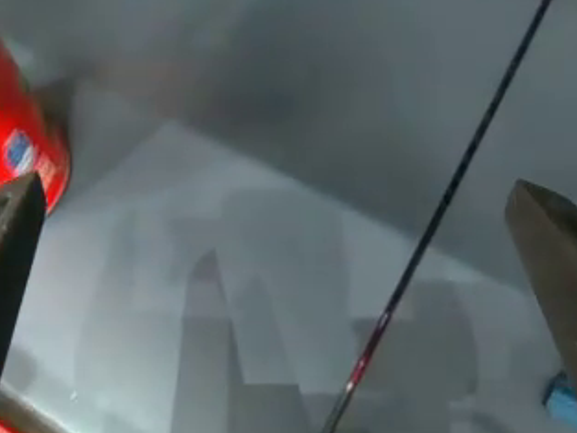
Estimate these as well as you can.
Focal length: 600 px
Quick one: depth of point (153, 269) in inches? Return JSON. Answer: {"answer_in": 9.3}
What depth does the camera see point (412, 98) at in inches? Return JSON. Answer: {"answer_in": 11.1}
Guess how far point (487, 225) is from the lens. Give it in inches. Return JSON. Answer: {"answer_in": 9.9}
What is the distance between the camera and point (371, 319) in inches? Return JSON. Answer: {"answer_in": 9.1}
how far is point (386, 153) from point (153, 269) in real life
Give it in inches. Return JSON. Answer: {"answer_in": 4.4}
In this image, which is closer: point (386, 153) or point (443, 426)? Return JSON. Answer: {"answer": "point (443, 426)"}
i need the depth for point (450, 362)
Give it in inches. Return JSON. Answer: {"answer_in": 8.8}
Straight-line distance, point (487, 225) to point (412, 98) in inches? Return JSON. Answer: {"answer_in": 2.7}
